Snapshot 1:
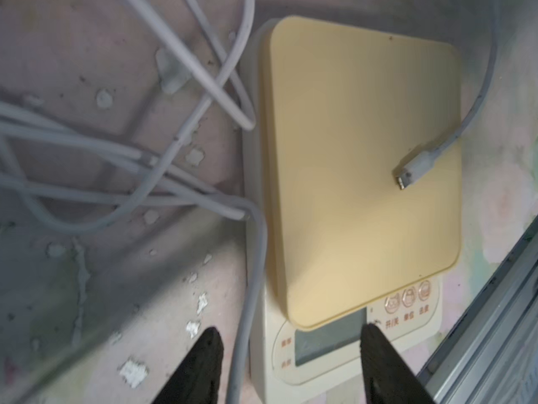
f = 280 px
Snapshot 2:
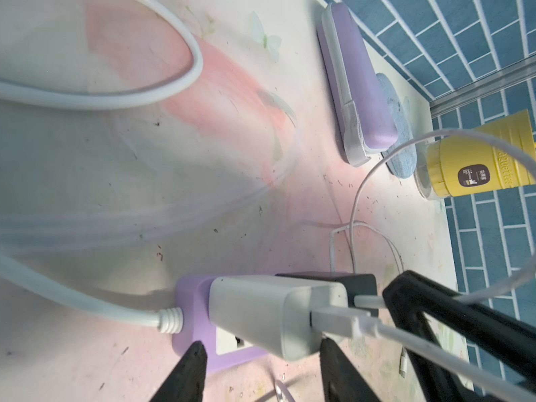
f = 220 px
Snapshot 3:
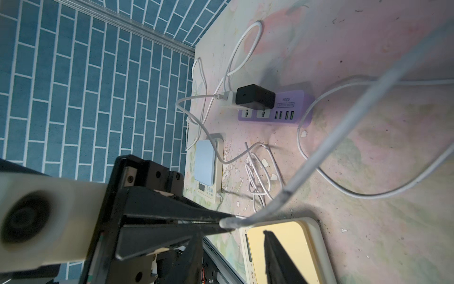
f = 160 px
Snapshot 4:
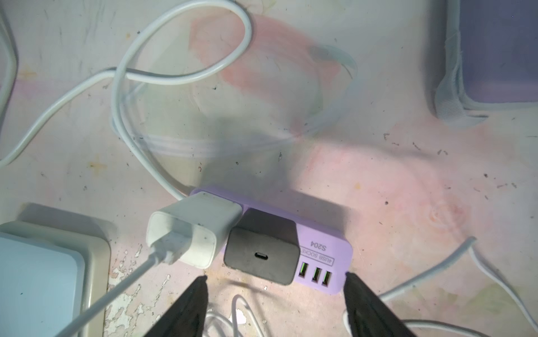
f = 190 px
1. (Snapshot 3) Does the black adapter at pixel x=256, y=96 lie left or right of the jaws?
Right.
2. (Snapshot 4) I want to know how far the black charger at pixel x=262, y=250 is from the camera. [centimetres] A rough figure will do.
Approximately 12 centimeters.
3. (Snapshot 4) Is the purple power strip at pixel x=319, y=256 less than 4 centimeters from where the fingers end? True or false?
False.
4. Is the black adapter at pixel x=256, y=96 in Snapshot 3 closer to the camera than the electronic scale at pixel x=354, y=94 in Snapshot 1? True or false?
False.
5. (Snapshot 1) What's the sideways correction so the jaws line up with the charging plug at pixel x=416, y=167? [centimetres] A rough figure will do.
Right by 7 centimeters.
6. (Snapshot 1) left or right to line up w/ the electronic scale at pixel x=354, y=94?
Right.
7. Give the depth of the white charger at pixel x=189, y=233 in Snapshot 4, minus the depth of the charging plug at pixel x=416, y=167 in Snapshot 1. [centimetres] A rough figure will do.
-3 centimeters.
